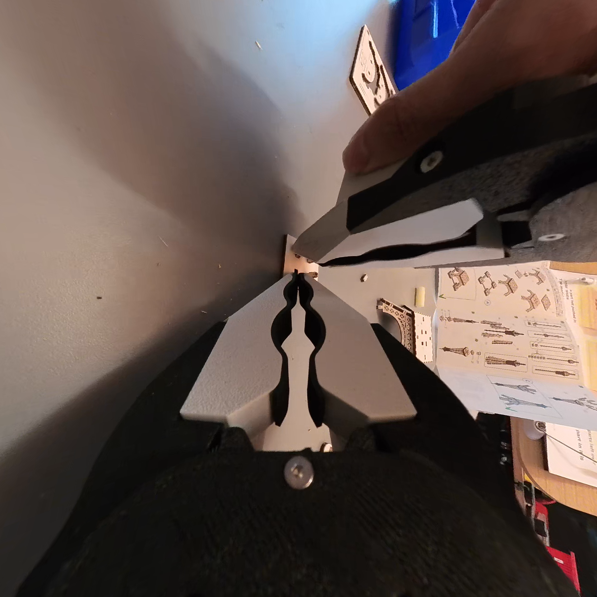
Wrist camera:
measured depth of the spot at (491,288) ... 37 cm.
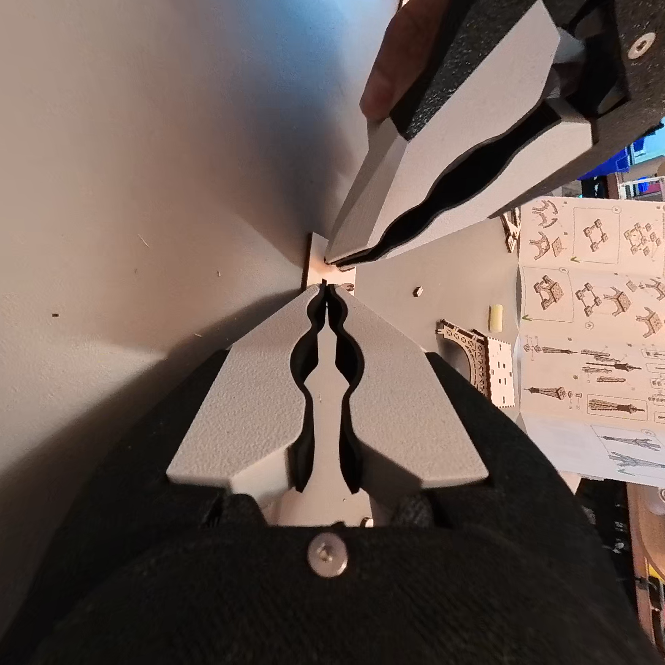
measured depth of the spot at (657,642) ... 112 cm.
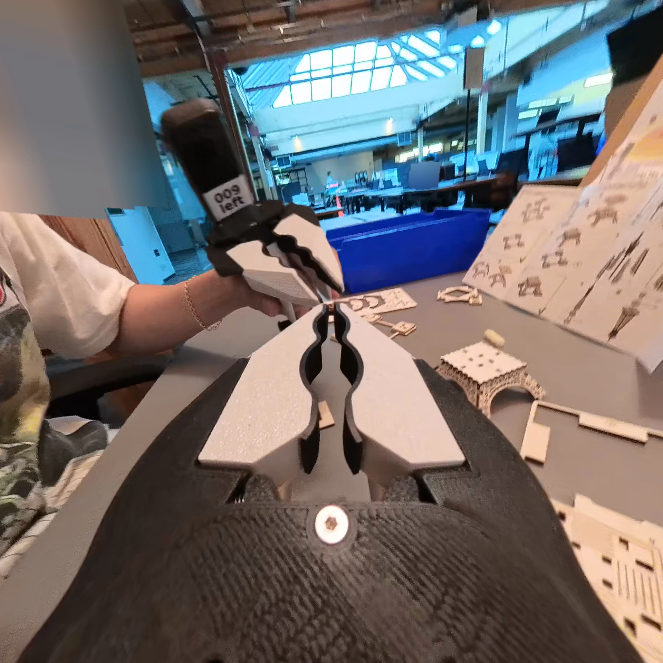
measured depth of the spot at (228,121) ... 469 cm.
